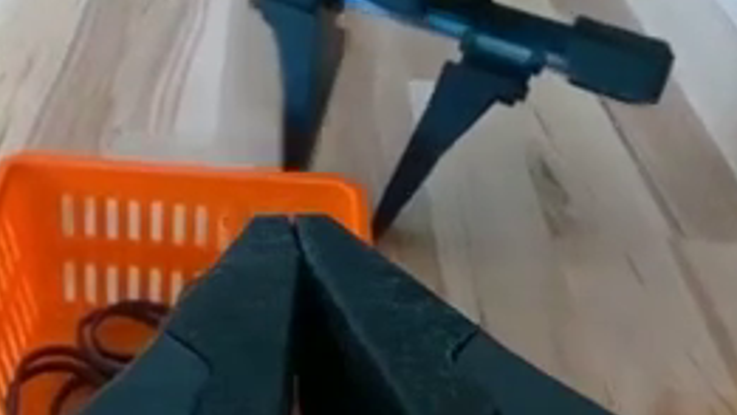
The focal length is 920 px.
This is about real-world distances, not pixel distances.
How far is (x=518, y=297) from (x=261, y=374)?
27.9cm

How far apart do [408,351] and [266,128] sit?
330mm

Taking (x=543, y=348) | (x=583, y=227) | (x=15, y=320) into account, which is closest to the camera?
(x=15, y=320)

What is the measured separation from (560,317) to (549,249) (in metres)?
0.034

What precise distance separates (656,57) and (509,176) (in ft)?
0.335

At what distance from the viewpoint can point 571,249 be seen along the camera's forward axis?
363 mm

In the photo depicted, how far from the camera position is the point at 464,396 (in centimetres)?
6.7

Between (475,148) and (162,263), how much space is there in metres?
0.164

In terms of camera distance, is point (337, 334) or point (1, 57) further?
point (1, 57)

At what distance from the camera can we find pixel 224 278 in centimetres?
8.6

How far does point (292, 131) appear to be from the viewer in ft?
1.141

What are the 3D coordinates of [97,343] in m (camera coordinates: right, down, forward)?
(-0.086, 0.043, 0.285)

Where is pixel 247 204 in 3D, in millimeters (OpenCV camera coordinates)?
(-38, -1, 283)

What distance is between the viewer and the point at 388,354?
0.073 metres

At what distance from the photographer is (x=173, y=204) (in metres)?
0.280

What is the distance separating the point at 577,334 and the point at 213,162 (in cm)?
15.2

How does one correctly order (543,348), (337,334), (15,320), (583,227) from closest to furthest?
1. (337,334)
2. (15,320)
3. (543,348)
4. (583,227)

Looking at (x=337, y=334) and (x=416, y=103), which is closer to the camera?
(x=337, y=334)

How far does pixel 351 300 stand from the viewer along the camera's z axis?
0.083 m

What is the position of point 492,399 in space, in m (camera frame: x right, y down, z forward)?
(0.008, 0.013, 0.067)

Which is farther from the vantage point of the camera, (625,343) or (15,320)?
(625,343)

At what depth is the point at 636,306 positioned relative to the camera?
1.131 feet

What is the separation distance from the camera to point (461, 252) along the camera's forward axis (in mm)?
352
